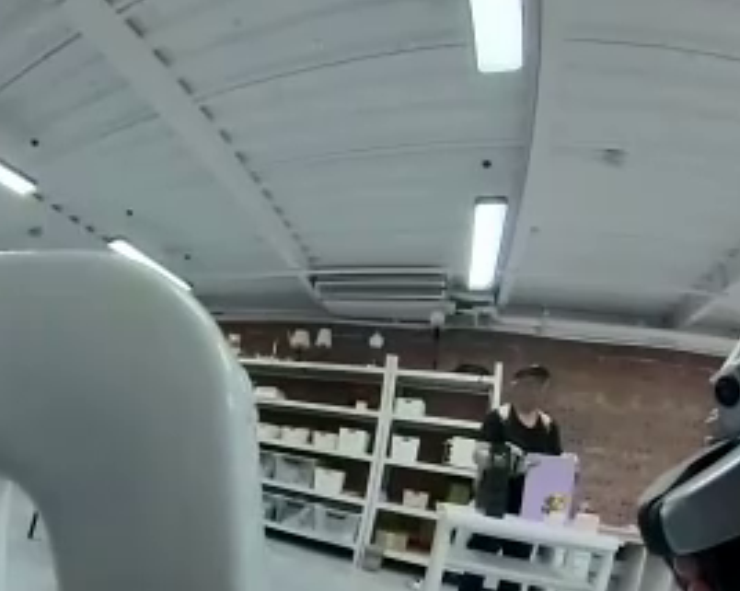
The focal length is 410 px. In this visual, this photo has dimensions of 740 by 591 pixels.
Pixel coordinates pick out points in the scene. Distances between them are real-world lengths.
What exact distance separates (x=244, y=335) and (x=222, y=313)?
42.7 centimetres

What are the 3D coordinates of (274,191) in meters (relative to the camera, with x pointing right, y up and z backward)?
(-0.715, 0.847, -3.383)

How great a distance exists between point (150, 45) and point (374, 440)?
146.15 inches

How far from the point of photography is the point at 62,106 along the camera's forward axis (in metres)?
2.248

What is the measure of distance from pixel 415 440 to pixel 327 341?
4.453 ft

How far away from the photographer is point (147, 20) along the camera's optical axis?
1870mm

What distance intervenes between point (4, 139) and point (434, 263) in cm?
387.4

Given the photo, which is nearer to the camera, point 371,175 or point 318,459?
point 371,175

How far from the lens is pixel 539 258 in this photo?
386.7 centimetres

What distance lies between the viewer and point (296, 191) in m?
3.384

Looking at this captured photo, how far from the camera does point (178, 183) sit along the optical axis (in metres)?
3.185

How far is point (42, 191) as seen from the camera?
119.29 inches

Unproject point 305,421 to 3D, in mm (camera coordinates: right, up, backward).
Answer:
(-625, -1307, -4298)

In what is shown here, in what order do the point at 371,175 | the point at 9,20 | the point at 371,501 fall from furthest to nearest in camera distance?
the point at 371,501 > the point at 371,175 > the point at 9,20

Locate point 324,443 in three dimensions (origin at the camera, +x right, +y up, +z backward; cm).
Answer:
(-38.7, -145.1, -405.8)

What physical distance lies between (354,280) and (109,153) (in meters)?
2.599

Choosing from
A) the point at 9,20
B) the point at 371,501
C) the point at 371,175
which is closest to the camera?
the point at 9,20

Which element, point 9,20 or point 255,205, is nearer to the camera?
point 9,20

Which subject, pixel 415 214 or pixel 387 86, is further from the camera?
pixel 415 214

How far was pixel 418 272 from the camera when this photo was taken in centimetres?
421.6

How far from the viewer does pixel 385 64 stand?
2.320m

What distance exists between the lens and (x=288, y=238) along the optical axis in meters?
3.913

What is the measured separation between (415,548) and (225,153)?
382.1cm
